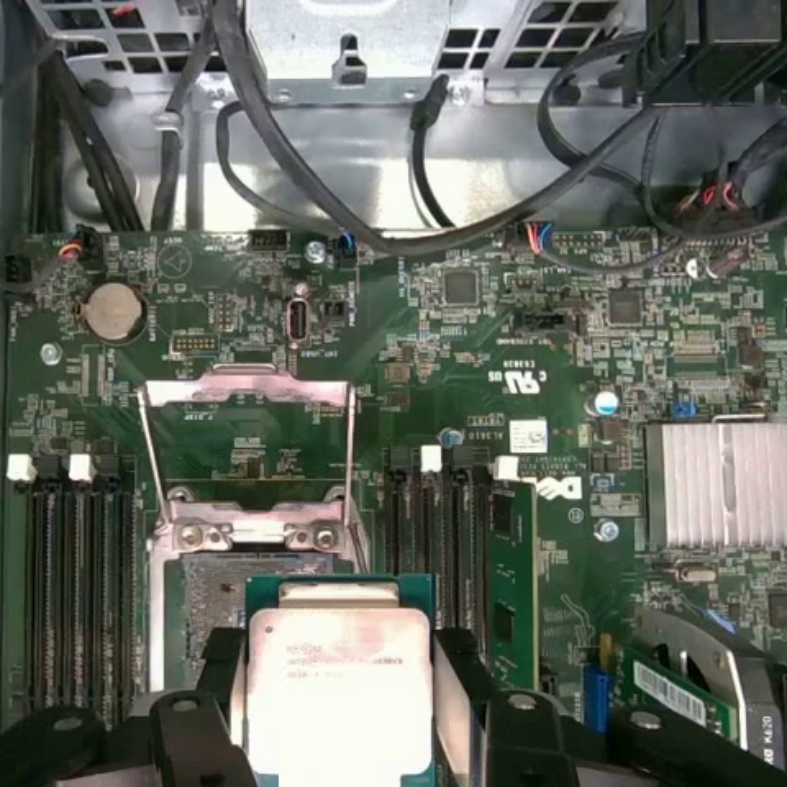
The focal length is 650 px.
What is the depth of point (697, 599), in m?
0.223
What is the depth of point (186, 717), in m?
0.104
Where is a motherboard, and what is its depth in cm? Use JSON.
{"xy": [587, 450], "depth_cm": 22.7}
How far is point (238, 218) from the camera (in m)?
0.248
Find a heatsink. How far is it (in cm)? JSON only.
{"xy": [722, 491], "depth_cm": 21.3}
